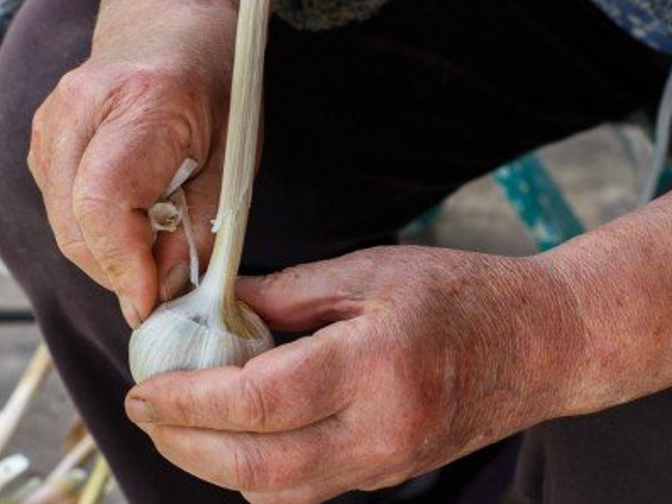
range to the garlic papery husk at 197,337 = 28 inches.
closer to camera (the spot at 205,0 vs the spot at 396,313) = The spot at 396,313.
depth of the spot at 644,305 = 28 inches.
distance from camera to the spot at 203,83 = 30 inches.
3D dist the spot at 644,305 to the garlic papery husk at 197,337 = 7 inches.
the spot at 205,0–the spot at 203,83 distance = 2 inches.
